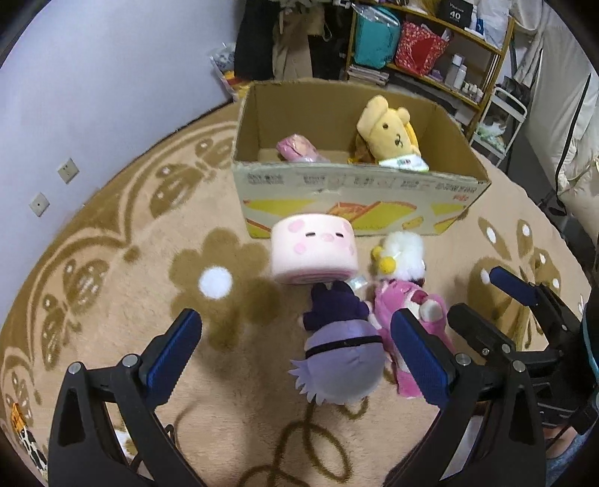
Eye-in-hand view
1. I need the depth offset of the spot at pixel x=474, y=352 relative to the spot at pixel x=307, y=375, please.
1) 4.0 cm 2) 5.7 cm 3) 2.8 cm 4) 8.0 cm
3
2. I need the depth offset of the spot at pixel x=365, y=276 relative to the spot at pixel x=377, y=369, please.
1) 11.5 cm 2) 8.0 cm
2
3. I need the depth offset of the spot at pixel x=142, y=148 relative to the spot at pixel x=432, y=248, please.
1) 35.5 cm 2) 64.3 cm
2
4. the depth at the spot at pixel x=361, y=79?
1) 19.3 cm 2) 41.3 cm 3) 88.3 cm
3
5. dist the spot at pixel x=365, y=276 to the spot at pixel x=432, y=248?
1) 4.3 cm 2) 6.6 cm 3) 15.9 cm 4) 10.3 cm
4
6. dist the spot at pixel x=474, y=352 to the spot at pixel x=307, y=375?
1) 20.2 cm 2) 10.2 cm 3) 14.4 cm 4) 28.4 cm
1
